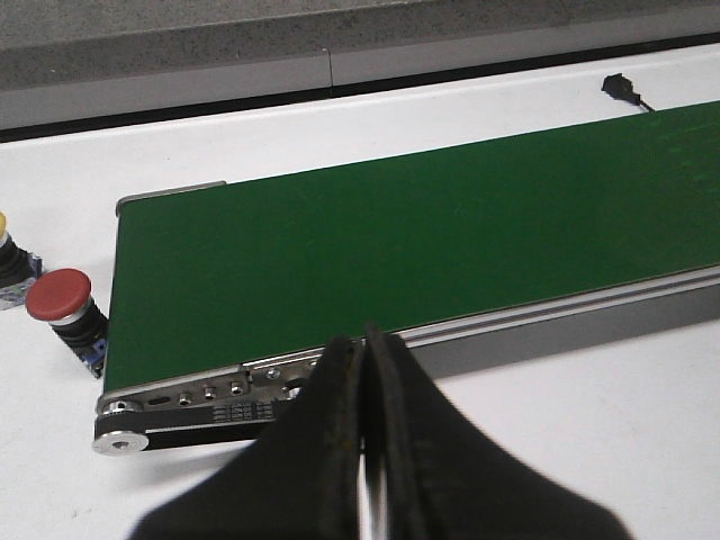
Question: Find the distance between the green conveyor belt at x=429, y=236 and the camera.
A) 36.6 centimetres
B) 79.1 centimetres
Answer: A

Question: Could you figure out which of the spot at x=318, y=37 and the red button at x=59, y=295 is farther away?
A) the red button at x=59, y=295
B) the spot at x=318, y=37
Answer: B

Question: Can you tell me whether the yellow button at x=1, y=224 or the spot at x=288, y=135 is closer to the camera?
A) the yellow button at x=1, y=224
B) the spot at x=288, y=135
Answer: A

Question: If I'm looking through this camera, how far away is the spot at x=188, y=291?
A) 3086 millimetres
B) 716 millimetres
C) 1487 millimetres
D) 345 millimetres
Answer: D

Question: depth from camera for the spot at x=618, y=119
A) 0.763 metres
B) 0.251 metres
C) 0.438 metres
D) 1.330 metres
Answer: C

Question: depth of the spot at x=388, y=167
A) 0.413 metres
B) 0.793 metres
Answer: A

